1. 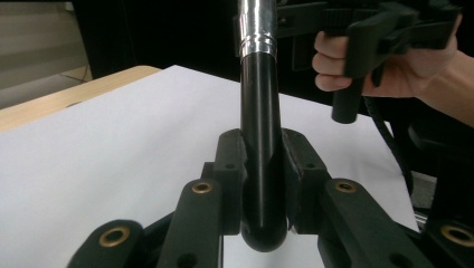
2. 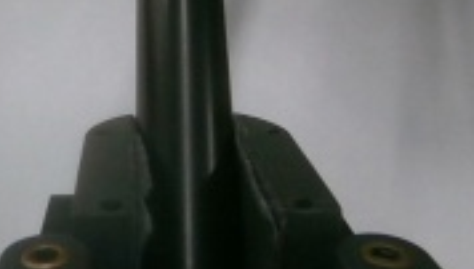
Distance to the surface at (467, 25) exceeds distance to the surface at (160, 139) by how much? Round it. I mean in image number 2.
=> 26 centimetres behind.
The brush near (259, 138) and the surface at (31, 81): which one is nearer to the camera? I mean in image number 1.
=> The brush near (259, 138), by the look of it.
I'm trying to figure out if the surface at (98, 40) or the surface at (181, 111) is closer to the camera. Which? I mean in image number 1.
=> I'd say the surface at (181, 111).
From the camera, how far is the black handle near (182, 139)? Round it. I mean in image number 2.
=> Close to 9 centimetres.
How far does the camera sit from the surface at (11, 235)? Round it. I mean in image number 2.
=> It's roughly 18 centimetres from the lens.
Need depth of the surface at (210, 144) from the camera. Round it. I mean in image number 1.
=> 34 centimetres from the camera.
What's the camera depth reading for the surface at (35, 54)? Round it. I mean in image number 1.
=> 130 centimetres.
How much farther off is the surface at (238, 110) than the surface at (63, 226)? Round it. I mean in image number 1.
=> It's 23 centimetres deeper.
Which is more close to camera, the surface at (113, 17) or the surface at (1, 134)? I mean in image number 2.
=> The surface at (1, 134) sits closer.
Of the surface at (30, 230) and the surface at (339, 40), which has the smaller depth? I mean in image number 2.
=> I'd say the surface at (30, 230).
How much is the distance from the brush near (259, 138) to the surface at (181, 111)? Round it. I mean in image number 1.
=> That's roughly 34 centimetres.
